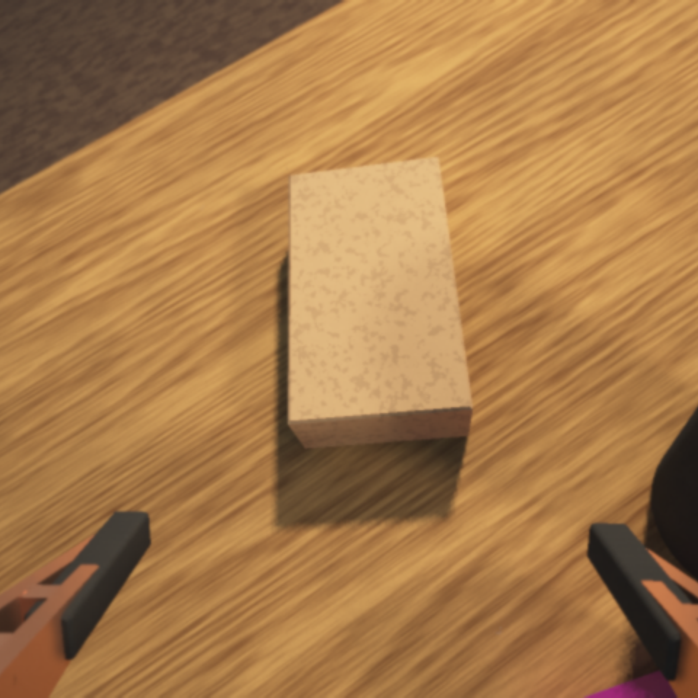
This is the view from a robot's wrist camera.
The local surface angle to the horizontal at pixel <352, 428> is 90°.
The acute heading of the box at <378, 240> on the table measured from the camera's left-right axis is 88°.
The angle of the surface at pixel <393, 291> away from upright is 90°.
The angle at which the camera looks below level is 64°.
